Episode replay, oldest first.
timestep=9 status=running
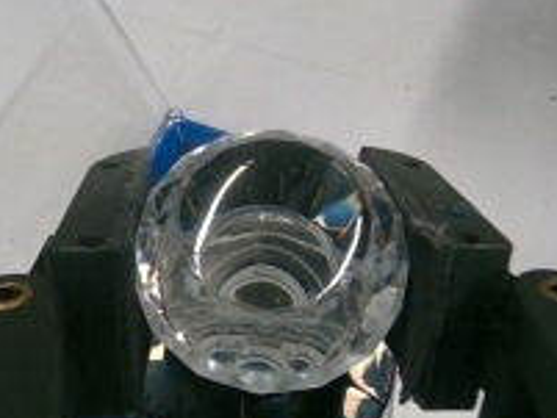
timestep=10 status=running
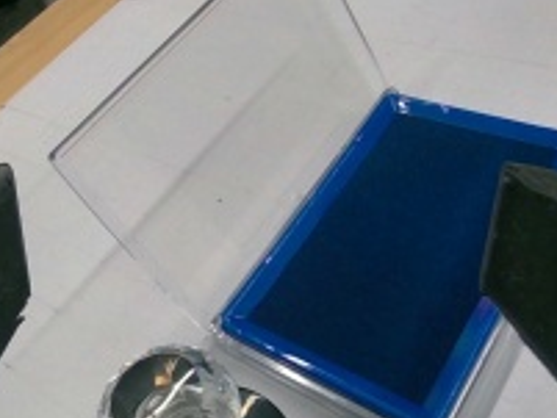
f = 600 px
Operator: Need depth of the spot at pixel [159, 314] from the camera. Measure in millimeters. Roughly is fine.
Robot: 241
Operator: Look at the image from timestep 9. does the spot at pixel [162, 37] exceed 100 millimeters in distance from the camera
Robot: Yes.
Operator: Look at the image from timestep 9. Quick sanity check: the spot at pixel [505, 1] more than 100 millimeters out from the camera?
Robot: Yes.
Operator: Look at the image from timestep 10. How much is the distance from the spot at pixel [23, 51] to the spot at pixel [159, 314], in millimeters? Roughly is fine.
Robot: 291
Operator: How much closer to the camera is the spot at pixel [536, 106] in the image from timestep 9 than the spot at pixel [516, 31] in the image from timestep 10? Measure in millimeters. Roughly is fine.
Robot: 54
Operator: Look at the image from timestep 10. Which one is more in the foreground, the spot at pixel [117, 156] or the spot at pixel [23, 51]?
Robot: spot at pixel [117, 156]
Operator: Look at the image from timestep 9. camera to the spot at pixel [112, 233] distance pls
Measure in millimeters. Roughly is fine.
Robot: 80
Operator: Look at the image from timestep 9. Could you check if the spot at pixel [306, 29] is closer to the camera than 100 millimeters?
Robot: No.
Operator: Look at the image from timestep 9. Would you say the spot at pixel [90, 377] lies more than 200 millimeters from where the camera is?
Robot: No.
